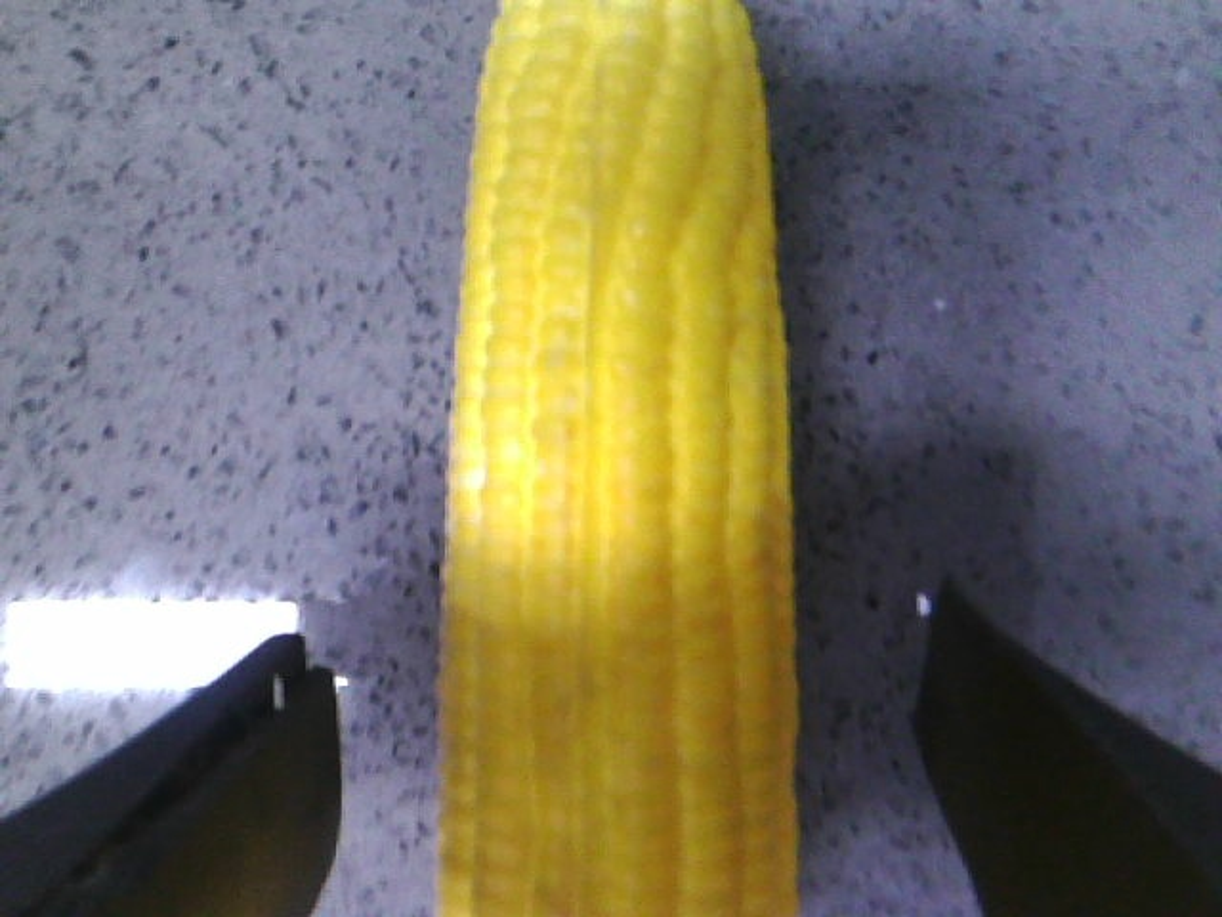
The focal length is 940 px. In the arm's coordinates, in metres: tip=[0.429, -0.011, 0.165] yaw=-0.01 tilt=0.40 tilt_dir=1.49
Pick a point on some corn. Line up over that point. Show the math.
Corn: at (621, 688)
Spot straight below the gripper: (629, 694)
Gap right in the image ≈ -0.001 m
Gap up in the image ≈ 0.001 m
Image right, in the arm's axes = (cos(yaw), sin(yaw)) = (cos(-0.01), sin(-0.01)) = (1.000, -0.010)
Image up, in the arm's axes = (-sin(yaw), cos(yaw)) = (0.010, 1.000)
Move = gap right × image right + gap up × image up = -0.001 × (1.000, -0.010) + 0.001 × (0.010, 1.000) = (-0.001, 0.001) m
New position = tip + move = (0.429, -0.011) + (-0.001, 0.001) = (0.428, -0.010) m
Length of the move = √((-0.001)² + 0.001²) = 0.001 m
Lined up before the move (within 0.02 m)? 0.001 < 0.02, so yes
